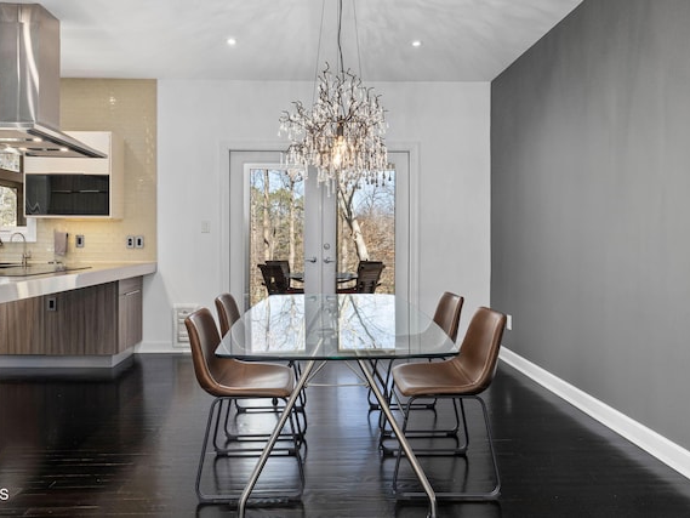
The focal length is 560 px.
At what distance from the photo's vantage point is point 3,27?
13.1ft

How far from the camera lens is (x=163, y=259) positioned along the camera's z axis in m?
5.74

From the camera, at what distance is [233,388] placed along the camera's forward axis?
96.5 inches

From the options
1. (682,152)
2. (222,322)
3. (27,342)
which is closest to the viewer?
(682,152)

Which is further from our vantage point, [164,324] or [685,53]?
[164,324]

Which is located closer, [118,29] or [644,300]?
[644,300]

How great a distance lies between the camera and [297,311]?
3231 millimetres

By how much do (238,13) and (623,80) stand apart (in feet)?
8.76

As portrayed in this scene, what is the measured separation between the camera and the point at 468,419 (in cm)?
356

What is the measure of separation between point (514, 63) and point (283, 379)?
3.84 metres

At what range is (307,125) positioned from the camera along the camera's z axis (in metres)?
3.67

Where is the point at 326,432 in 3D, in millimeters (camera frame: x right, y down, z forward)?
(-107, 1030, 3300)

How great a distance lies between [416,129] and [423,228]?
3.42 ft

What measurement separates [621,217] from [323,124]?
76.3 inches

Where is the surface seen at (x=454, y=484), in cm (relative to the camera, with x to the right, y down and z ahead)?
(51, 105, 257)

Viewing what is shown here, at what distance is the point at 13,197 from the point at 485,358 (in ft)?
16.5

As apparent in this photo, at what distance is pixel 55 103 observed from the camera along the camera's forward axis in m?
4.28

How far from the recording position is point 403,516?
228 centimetres

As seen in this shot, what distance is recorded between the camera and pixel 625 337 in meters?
3.28

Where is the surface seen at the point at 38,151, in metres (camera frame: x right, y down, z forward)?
(-2.39, -0.84, 4.37)

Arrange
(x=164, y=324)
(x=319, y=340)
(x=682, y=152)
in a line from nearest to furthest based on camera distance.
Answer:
(x=319, y=340) < (x=682, y=152) < (x=164, y=324)

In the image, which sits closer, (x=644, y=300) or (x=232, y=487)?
(x=232, y=487)

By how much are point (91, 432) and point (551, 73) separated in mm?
4103
